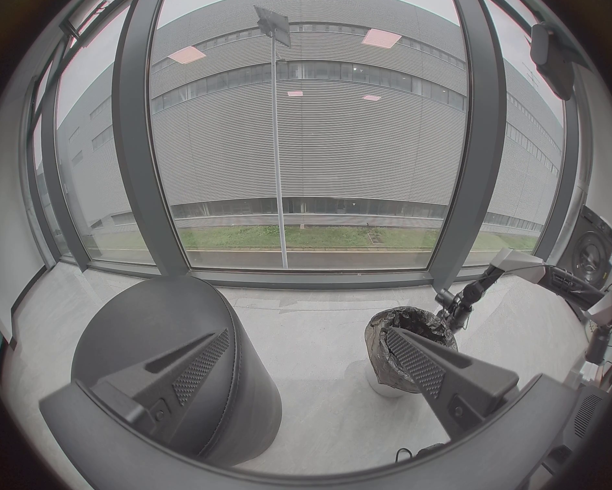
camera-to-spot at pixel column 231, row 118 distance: 52.2 centimeters.
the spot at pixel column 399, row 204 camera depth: 68.6 centimeters.
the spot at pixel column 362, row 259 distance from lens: 84.1 centimeters.
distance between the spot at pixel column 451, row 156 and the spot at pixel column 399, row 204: 34.1 centimeters.
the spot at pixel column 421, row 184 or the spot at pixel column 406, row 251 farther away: The spot at pixel column 406, row 251.
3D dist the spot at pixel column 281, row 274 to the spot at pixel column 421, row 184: 79.9 centimeters.
